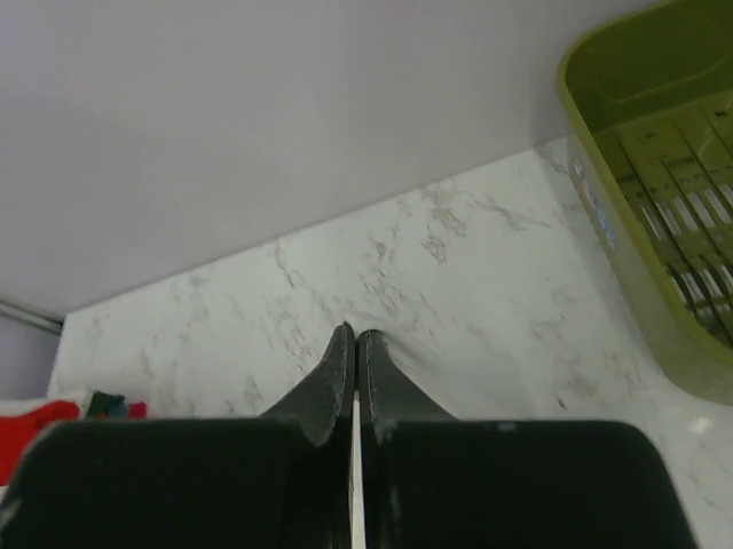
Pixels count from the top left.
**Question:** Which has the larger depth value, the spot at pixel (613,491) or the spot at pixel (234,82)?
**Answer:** The spot at pixel (234,82)

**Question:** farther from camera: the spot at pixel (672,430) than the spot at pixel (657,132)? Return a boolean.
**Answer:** False

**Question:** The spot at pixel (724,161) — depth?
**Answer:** 49.9 cm

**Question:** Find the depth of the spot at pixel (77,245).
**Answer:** 69.6 cm

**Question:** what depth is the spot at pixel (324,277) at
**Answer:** 66.4 cm

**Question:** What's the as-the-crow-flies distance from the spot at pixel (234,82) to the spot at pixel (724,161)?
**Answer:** 55.4 cm

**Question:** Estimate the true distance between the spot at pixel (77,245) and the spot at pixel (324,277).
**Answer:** 39.7 cm

